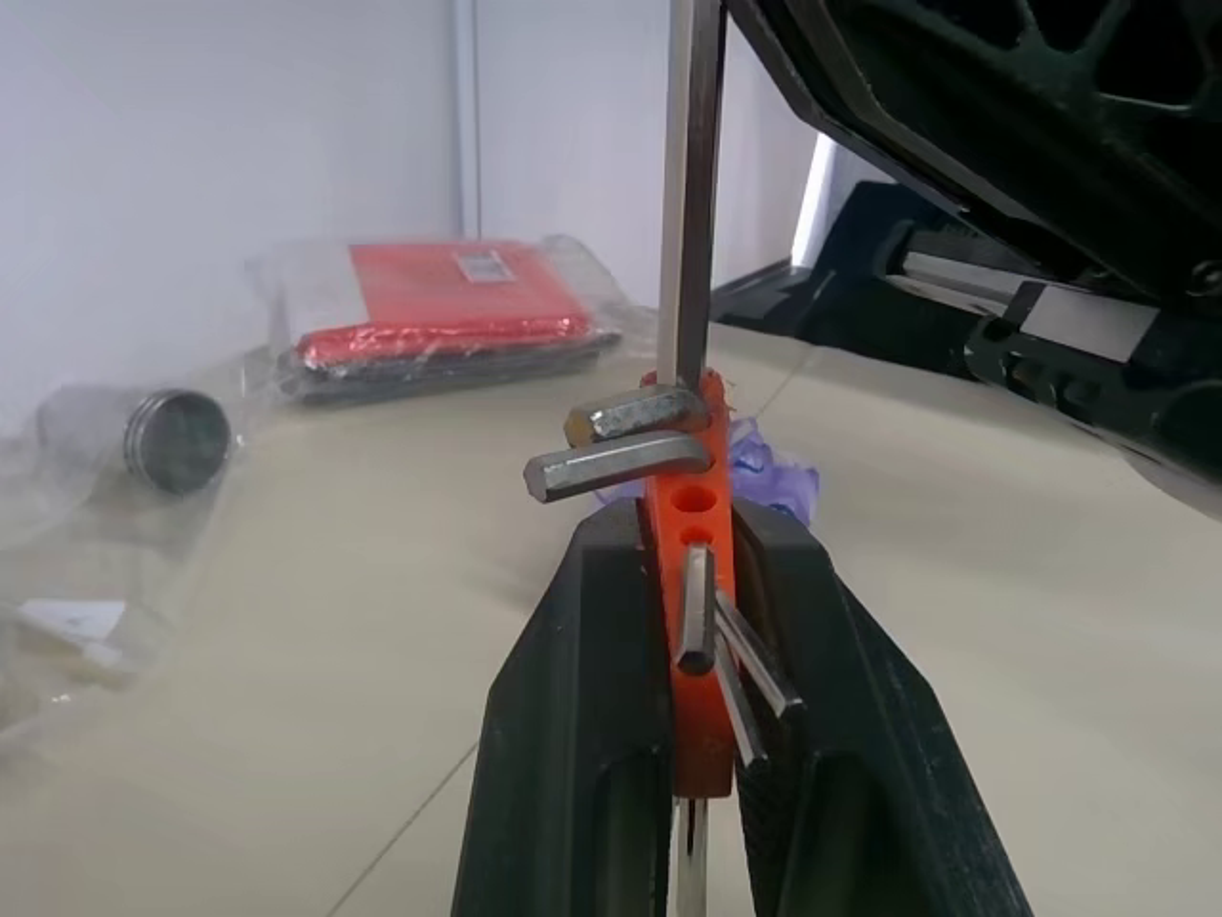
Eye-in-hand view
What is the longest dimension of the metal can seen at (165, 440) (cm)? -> 10.3 centimetres
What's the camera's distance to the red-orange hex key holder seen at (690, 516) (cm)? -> 7.9 centimetres
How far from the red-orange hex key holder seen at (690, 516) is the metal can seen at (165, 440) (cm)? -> 39.1 centimetres
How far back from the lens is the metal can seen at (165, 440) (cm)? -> 38.7 centimetres
